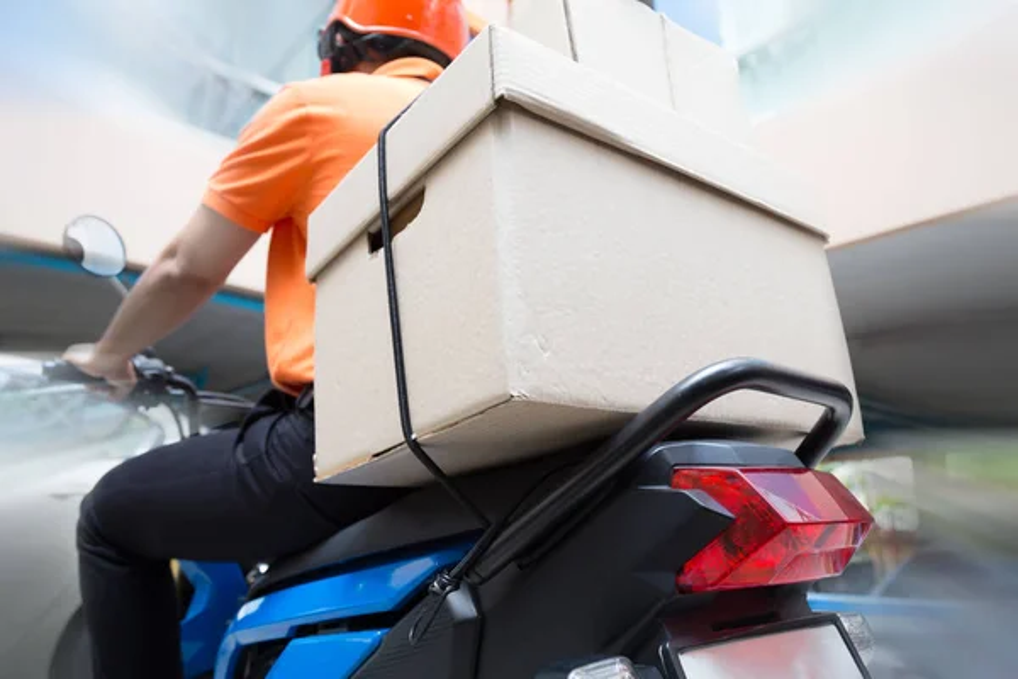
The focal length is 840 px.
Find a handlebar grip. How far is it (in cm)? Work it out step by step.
Pixel: (68, 374)
Endpoints: (43, 367), (106, 382)
Apparent span = √((106 - 43)² + (382 - 367)²) = 65 px
Physical span ≈ 10.8 cm
Depth = focal length · physical span / apparent span = 840 · 10.8 / 65 = 139.6 cm
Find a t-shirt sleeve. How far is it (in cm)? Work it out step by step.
Pixel: (265, 167)
Endpoints: (238, 223), (299, 94)
Apparent span = √((299 - 238)² + (223 - 94)²) = 143 px
Physical span ≈ 17.8 cm
Depth = focal length · physical span / apparent span = 840 · 17.8 / 143 = 104.6 cm
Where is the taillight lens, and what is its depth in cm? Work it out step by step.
Pixel: (774, 527)
Endpoints: (686, 564), (872, 518)
Apparent span = √((872 - 686)² + (564 - 518)²) = 192 px
Physical span ≈ 15.6 cm
Depth = focal length · physical span / apparent span = 840 · 15.6 / 192 = 68.2 cm
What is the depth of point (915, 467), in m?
1.822
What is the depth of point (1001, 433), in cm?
166.9
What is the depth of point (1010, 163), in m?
1.436
